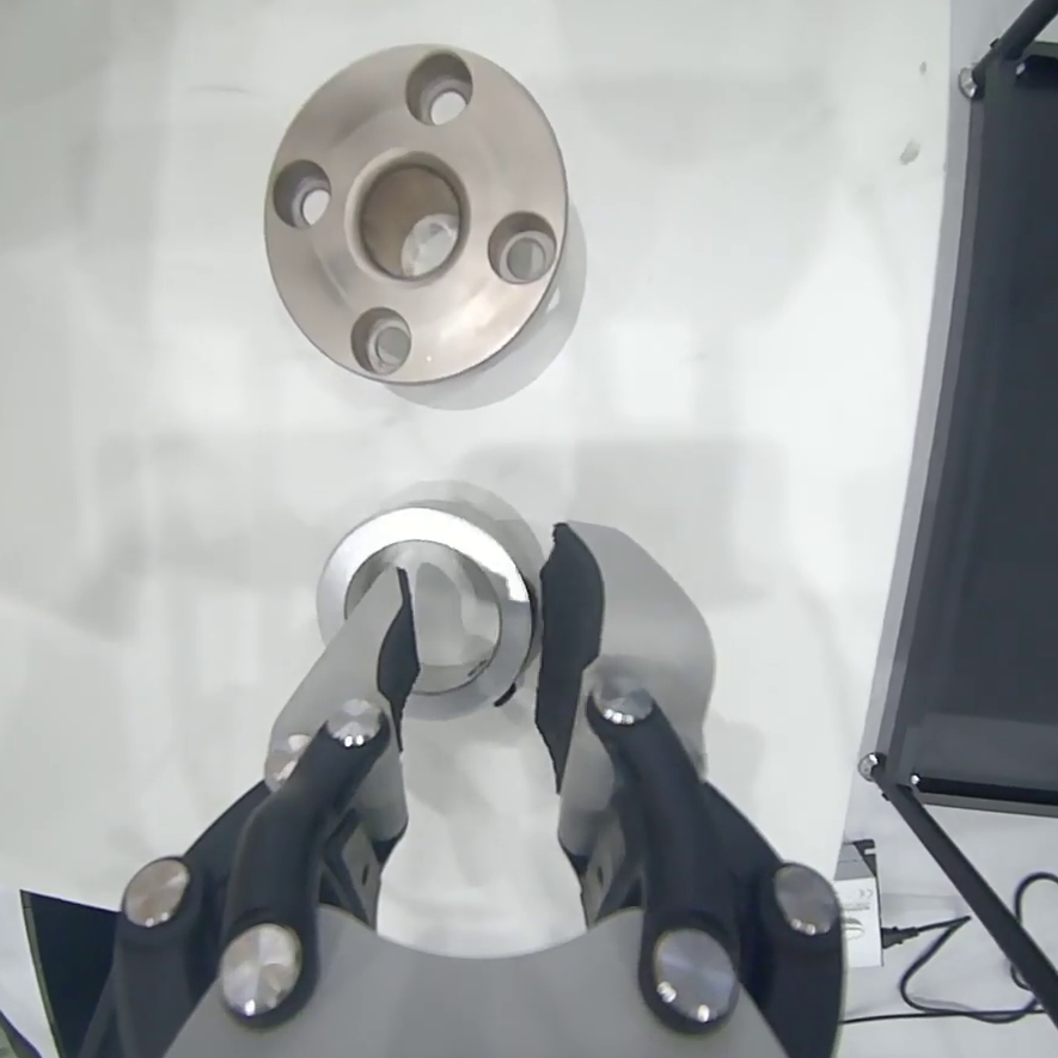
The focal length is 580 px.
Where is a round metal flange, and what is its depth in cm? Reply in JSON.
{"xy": [416, 203], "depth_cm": 10.6}
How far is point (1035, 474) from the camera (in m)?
0.560
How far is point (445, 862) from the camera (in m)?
0.155
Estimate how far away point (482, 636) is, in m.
0.134
